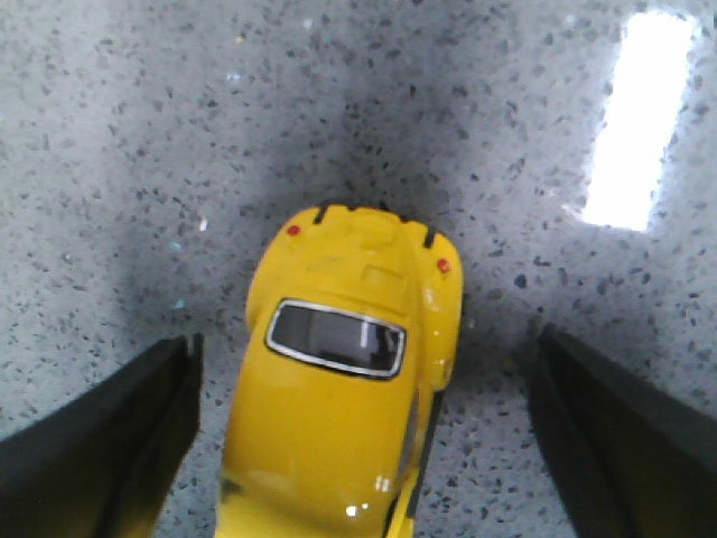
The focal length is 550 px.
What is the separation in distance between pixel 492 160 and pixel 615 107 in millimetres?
26

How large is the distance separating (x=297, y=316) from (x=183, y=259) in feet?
0.18

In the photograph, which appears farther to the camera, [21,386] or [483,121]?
[21,386]

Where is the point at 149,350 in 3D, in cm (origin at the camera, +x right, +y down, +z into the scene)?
(-3.8, 1.9, 10.0)

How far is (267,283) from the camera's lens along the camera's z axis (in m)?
0.12

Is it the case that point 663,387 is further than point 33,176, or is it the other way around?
point 33,176

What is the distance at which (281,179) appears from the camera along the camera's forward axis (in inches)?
5.23

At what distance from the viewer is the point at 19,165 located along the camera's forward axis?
14.9 cm

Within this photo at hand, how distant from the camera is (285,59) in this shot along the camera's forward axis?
0.13m

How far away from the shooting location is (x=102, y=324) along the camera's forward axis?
0.507 ft

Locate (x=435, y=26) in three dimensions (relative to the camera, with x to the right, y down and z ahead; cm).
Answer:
(1.6, -4.6, 11.7)

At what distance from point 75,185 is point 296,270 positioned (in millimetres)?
76

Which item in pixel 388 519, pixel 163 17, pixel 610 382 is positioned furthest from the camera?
pixel 163 17

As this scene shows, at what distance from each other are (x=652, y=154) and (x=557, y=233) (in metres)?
0.02

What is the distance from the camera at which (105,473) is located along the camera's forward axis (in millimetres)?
77

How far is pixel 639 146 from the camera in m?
0.11

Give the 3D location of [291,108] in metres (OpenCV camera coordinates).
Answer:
(-0.016, -0.032, 0.128)

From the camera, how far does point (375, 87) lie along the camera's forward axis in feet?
0.40

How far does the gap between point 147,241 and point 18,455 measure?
8.4 cm

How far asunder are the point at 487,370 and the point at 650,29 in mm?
80

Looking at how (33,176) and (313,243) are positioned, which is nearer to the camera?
(313,243)

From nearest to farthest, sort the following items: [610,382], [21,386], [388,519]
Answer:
[610,382] < [388,519] < [21,386]

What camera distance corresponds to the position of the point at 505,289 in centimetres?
12.6
